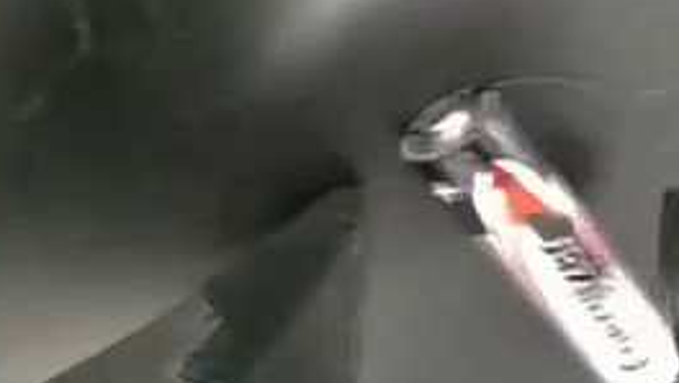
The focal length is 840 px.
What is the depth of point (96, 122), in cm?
10.3
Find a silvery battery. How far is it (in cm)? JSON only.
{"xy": [561, 258], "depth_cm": 11.8}
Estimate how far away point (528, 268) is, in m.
0.118
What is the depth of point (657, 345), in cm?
12.6
